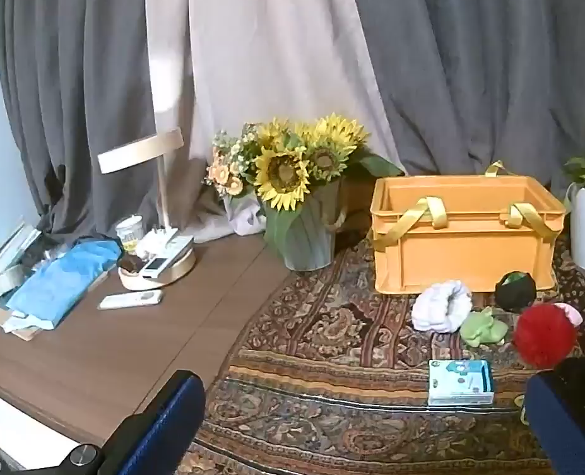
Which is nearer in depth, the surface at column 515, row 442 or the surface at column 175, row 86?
surface at column 515, row 442
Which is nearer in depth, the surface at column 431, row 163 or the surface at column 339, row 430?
surface at column 339, row 430
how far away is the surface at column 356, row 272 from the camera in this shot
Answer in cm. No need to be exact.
67
